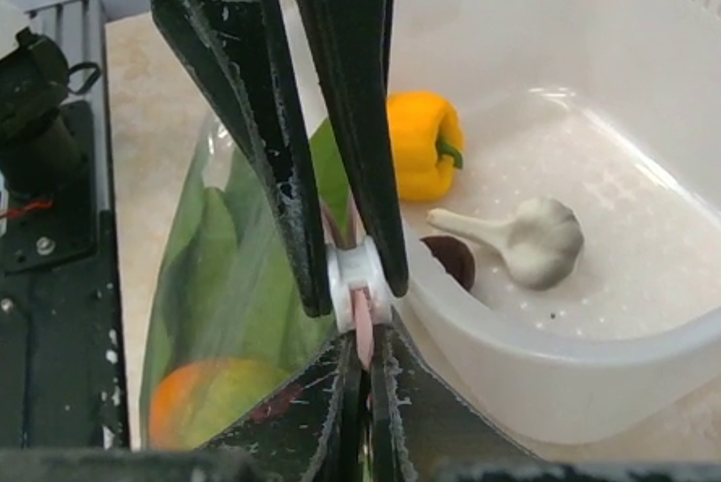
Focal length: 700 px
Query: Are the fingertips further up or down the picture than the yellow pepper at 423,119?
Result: In the picture, the fingertips appear further down.
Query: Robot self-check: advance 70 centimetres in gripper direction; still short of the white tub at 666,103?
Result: No
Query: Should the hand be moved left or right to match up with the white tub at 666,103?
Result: I'm going with right.
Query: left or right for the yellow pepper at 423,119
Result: Right!
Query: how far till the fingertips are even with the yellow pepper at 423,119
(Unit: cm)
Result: About 29.7 centimetres along the axis.
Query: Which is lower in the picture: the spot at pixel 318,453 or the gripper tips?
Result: The spot at pixel 318,453 is lower in the picture.
